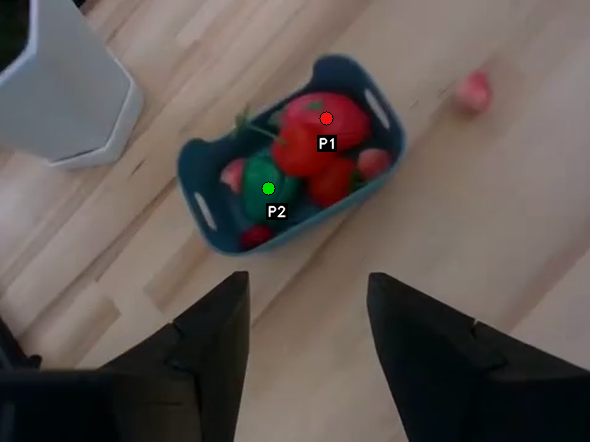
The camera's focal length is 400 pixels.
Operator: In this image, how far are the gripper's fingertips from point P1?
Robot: approx. 202 mm
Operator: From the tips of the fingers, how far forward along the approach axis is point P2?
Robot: approx. 189 mm
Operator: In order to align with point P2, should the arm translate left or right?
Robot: left
